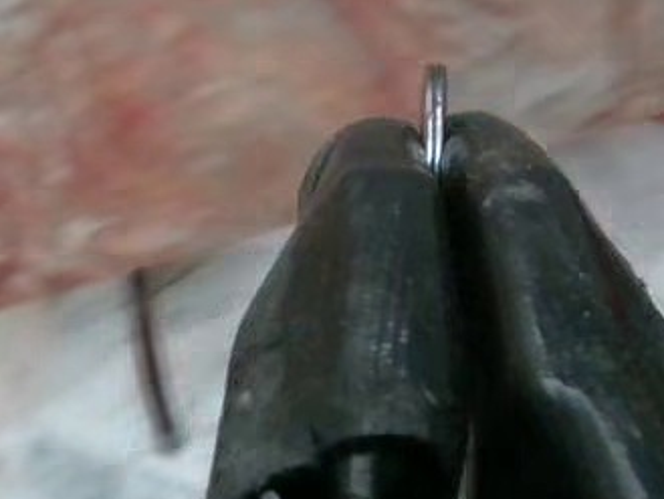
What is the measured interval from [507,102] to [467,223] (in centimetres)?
71.1

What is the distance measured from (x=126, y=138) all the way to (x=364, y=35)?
20.9 centimetres

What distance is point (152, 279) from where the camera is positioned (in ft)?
3.48

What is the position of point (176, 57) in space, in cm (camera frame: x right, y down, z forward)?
(-12.0, -14.7, 61.9)

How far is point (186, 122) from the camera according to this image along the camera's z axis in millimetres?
664

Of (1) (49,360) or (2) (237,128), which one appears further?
(1) (49,360)

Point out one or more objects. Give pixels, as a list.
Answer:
- thin silver metal key ring (432, 112)

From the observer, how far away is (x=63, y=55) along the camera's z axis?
1.947 feet

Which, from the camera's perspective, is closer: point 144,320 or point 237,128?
point 237,128

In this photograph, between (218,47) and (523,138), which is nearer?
(523,138)

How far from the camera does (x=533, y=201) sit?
0.07 meters

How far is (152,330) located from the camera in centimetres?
84.3

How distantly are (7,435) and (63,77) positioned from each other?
49.7 cm

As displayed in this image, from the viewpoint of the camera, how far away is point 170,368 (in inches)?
38.25

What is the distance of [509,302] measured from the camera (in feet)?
0.20

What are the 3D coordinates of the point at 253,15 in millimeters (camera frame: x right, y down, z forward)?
(-61, -179, 611)

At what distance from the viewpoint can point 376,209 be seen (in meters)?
0.07

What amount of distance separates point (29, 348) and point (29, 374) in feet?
0.12
